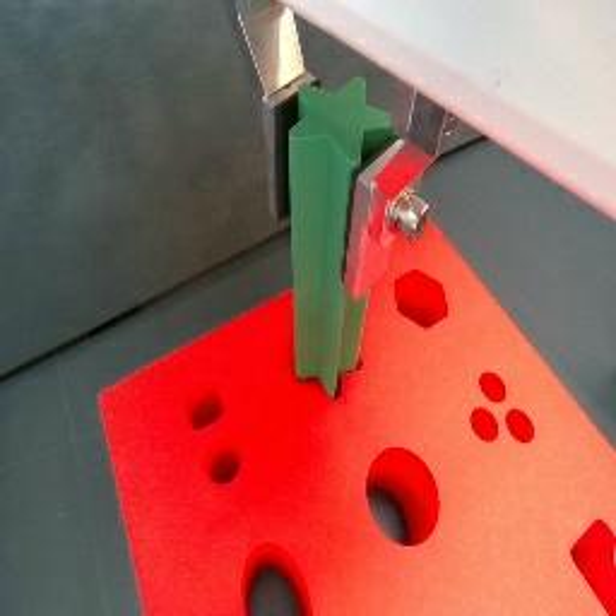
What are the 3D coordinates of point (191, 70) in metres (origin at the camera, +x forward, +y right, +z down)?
(0.278, -0.081, -0.133)

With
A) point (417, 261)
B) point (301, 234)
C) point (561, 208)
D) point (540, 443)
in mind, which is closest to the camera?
point (301, 234)

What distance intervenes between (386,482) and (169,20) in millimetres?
277

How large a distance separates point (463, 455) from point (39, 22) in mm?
320

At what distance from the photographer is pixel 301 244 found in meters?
0.151

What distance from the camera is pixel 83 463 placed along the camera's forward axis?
0.759 ft

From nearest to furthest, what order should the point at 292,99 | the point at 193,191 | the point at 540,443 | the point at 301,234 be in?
the point at 292,99, the point at 301,234, the point at 540,443, the point at 193,191

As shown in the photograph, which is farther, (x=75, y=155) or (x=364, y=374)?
(x=75, y=155)

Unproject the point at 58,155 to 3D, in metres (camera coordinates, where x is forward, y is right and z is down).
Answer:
(0.250, -0.162, -0.078)

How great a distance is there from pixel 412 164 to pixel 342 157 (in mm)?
21

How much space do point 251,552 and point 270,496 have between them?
2.0cm

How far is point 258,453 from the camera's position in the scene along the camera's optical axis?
18.9 centimetres

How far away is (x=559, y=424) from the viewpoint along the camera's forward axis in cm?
20.4

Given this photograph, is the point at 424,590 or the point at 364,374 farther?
the point at 364,374

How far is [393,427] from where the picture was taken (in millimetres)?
199

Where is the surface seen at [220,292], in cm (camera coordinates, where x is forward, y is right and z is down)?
(29.7, -6.3, -1.1)

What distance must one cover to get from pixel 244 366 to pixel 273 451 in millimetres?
40

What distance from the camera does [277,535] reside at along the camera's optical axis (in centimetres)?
17.2

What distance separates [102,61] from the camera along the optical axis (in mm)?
254

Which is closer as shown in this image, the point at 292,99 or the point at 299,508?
the point at 292,99

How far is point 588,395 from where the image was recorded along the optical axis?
0.272 meters

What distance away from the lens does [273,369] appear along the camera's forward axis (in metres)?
0.212

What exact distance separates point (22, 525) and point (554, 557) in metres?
0.280
